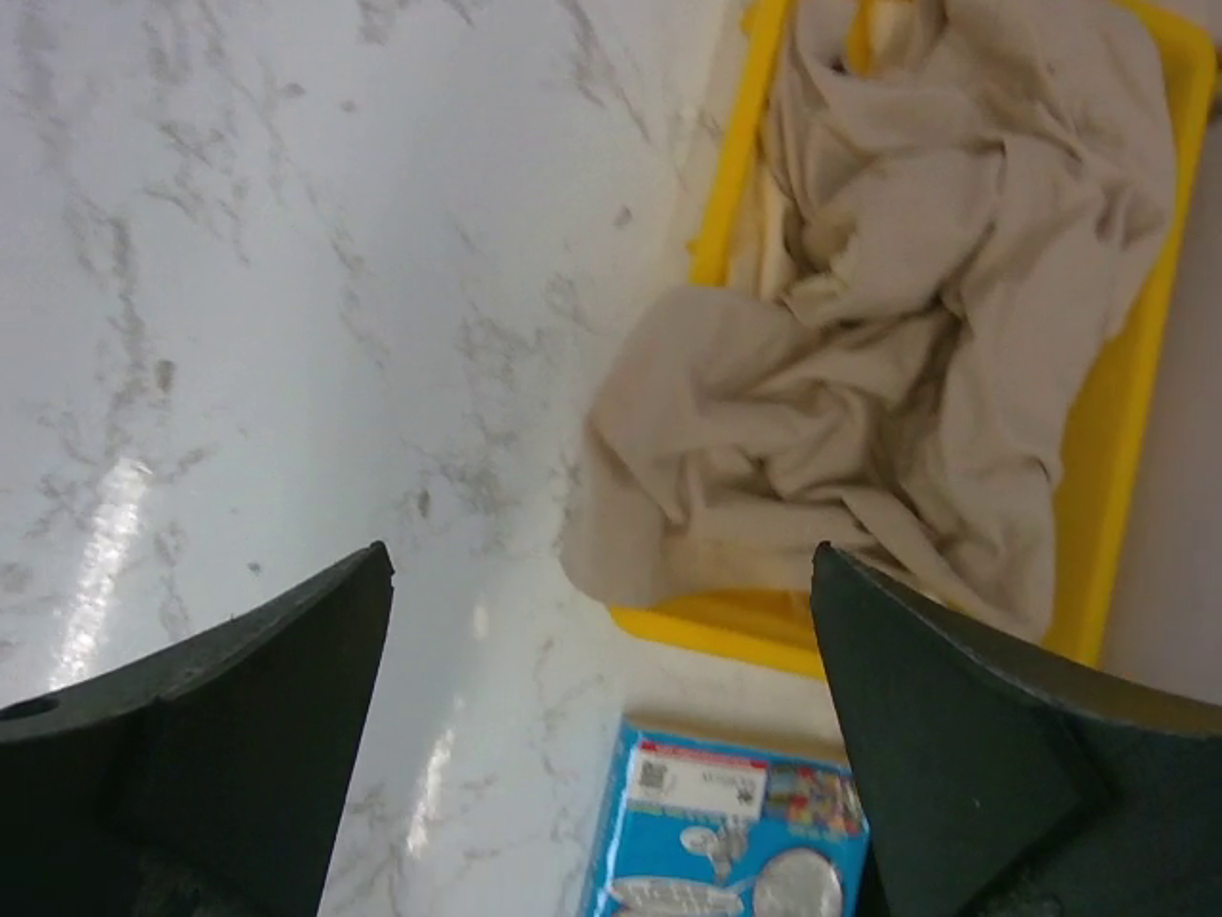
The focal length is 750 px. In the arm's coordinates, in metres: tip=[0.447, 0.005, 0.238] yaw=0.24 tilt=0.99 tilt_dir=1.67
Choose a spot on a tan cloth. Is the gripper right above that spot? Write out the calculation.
Tan cloth: pixel (978, 191)
Where the gripper would land: (506, 552)
Error right in the picture ≈ 0.170 m
Error up in the picture ≈ 0.138 m
Picture right, in the arm's axes = (cos(yaw), sin(yaw)) = (cos(0.24), sin(0.24)) = (0.971, 0.238)
Picture up, in the arm's axes = (-sin(yaw), cos(yaw)) = (-0.238, 0.971)
Move = error right × picture right + error up × picture up = 0.170 × (0.971, 0.238) + 0.138 × (-0.238, 0.971) = (0.132, 0.174) m
Goal = tip + move = (0.447, 0.005) + (0.132, 0.174) = (0.579, 0.179) m
Length of the move = √(0.132² + 0.174²) = 0.218 m
Lined up (within 0.02 m)? 0.218 ≥ 0.02, so no
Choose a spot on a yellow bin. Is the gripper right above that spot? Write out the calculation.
Yellow bin: pixel (753, 625)
Where the gripper would land: (506, 552)
Error right in the picture ≈ 0.109 m
Error up in the picture ≈ -0.034 m
Picture right, in the arm's axes = (cos(yaw), sin(yaw)) = (cos(0.24), sin(0.24)) = (0.971, 0.238)
Picture up, in the arm's axes = (-sin(yaw), cos(yaw)) = (-0.238, 0.971)
Move = error right × picture right + error up × picture up = 0.109 × (0.971, 0.238) + (-0.034) × (-0.238, 0.971) = (0.114, -0.007) m
Goal = tip + move = (0.447, 0.005) + (0.114, -0.007) = (0.561, -0.002) m
Length of the move = √(0.114² + (-0.007)²) = 0.114 m
Lined up (within 0.02 m)? 0.114 ≥ 0.02, so no
